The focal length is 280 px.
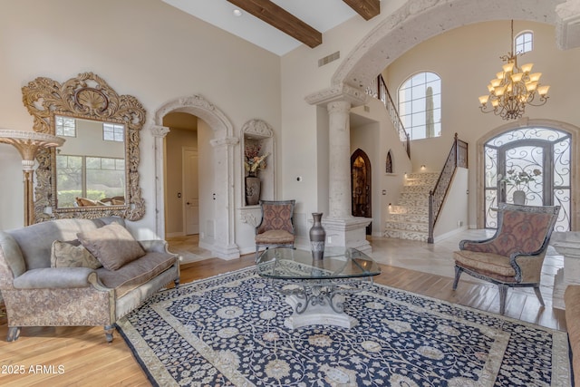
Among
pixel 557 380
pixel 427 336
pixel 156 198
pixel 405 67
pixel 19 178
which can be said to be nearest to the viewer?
pixel 557 380

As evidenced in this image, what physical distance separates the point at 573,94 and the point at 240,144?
8.33m

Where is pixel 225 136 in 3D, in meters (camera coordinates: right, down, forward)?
(-1.22, -1.08, 5.22)

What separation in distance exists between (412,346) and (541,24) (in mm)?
9597

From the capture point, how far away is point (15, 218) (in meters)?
3.26

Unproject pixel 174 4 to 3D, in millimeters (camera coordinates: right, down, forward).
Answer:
(-1901, -3101, 4559)

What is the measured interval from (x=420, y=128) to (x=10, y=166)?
410 inches

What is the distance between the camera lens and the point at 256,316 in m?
2.74

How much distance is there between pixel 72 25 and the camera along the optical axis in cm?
361

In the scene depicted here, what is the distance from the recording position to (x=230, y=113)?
17.3ft

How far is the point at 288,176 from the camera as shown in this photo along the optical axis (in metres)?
5.96

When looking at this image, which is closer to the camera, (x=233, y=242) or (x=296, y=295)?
(x=296, y=295)

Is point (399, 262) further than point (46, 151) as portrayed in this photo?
Yes

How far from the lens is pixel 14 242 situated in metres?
2.44

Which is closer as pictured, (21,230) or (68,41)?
(21,230)

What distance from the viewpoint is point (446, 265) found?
4.58 metres

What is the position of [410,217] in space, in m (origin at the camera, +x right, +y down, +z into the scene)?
(3.19, 0.63, 7.37)

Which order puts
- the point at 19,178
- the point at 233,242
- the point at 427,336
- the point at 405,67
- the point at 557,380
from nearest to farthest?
the point at 557,380, the point at 427,336, the point at 19,178, the point at 233,242, the point at 405,67

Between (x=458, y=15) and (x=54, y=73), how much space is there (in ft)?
17.8

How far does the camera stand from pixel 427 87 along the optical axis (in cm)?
952

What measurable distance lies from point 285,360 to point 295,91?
5.10 metres

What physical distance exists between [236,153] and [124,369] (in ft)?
12.8

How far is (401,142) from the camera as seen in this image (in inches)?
352
